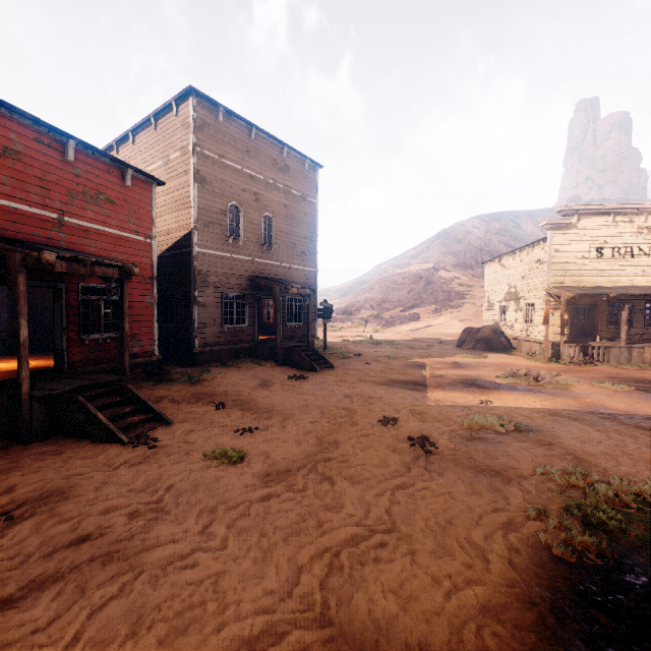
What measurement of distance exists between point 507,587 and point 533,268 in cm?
2222

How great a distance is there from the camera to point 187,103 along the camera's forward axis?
510 inches

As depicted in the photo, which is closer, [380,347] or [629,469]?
[629,469]

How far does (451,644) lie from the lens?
2553 mm

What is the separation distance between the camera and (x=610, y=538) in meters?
3.85

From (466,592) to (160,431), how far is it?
6148mm

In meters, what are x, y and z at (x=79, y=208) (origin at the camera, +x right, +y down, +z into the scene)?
(-6.72, -3.21, 8.91)

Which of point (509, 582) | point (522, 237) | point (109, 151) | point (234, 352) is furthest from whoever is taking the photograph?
point (522, 237)

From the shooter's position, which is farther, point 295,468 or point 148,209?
point 148,209

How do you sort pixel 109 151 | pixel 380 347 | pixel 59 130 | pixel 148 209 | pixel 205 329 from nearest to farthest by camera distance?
1. pixel 59 130
2. pixel 148 209
3. pixel 205 329
4. pixel 109 151
5. pixel 380 347

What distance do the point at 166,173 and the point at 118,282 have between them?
26.9 ft

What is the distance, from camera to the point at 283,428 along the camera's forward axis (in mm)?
7148

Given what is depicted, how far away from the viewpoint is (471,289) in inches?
1907

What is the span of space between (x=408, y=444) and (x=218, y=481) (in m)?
3.51

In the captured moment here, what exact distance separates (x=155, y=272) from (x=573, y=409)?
1358cm

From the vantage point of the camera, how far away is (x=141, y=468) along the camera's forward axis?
523 centimetres

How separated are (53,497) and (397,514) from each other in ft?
15.2

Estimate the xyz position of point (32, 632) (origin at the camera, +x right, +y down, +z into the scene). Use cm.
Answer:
(-236, 246, 261)

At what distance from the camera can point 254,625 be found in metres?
2.65

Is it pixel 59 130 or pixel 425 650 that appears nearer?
pixel 425 650

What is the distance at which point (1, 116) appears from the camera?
23.7 feet

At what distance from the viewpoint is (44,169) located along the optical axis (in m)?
8.05

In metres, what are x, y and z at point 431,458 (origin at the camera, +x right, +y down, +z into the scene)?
(1.86, 2.32, 5.70)
